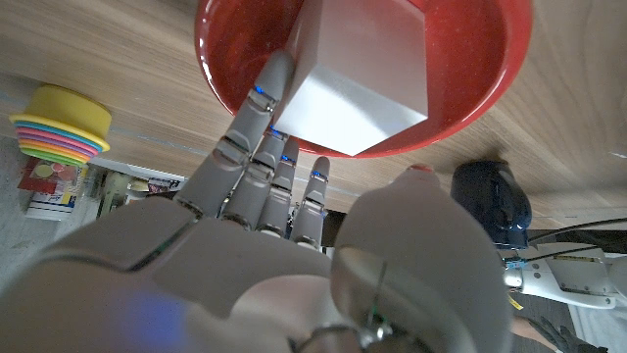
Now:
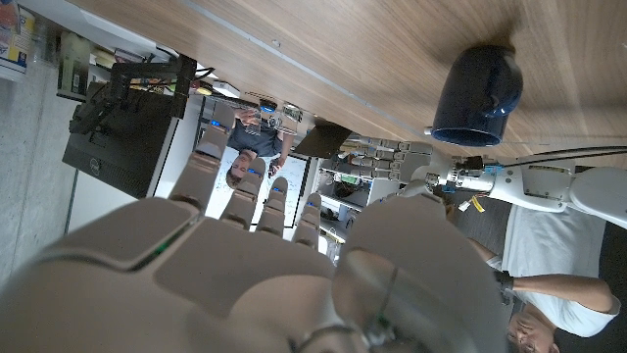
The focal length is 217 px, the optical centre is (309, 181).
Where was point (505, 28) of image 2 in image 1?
[491, 152]
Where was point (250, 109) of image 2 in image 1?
hidden
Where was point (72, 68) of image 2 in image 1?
[111, 200]
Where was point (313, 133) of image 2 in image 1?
[327, 221]
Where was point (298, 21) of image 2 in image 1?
[308, 159]
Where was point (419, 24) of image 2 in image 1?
[414, 154]
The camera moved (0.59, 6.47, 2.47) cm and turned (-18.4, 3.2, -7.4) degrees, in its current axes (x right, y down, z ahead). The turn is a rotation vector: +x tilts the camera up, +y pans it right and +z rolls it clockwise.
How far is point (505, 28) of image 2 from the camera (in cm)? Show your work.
In image 1: (491, 152)
Lens distortion: small, but non-square pixels can throw off triangulation
Depth ≈ 24.3 cm
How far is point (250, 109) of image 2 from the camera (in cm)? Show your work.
In image 1: hidden, so can't triangulate
Depth ≈ 112.9 cm
